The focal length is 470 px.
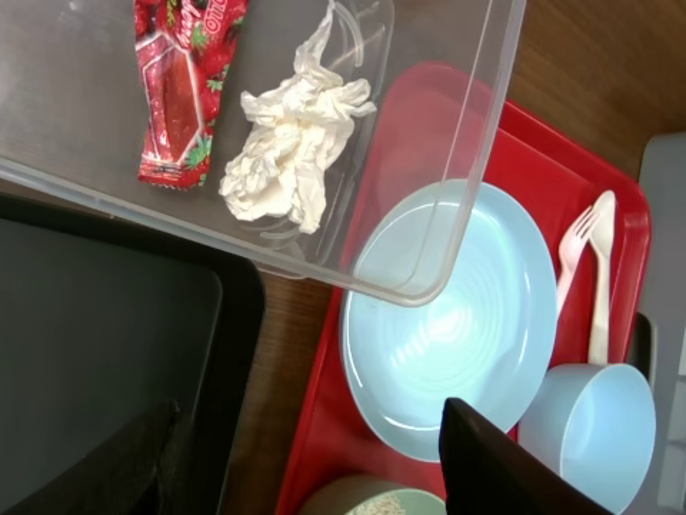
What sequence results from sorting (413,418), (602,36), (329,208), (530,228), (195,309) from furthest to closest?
(602,36) → (530,228) → (413,418) → (329,208) → (195,309)

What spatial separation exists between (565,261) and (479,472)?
0.344 meters

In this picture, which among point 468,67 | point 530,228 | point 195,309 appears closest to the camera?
point 468,67

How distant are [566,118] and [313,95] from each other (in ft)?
0.854

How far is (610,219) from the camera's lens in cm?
40.3

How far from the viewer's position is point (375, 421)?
28.6 centimetres

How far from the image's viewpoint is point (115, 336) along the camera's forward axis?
221mm

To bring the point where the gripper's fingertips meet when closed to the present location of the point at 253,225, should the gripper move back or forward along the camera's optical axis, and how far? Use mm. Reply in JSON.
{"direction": "forward", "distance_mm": 146}

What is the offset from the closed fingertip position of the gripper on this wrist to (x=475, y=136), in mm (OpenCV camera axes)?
(63, -85, 106)

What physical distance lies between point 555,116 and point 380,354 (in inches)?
9.55

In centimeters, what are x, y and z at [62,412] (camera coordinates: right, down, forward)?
(-13.3, 7.3, 21.0)

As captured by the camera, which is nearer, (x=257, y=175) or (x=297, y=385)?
(x=257, y=175)

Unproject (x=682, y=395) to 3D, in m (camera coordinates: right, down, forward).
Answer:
(0.273, 0.111, 0.387)

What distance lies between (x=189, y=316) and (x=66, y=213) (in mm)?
78

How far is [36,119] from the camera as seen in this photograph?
19.9 cm

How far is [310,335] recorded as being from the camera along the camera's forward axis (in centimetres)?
27.7

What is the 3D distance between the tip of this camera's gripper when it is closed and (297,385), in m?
0.185

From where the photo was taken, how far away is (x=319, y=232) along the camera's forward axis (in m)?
0.266

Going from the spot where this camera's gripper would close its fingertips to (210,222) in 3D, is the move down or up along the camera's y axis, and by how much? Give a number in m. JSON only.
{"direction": "up", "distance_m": 0.052}

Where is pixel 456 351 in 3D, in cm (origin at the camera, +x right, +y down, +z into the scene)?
(7.9, 6.6, 32.9)

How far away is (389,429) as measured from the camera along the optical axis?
0.969 ft

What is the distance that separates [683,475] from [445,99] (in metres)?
0.362

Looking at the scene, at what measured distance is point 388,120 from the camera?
27.1 cm

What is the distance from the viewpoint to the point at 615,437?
39.0 centimetres

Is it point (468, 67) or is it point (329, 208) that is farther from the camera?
point (329, 208)

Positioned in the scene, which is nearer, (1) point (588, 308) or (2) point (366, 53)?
(2) point (366, 53)

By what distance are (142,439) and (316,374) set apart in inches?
8.04
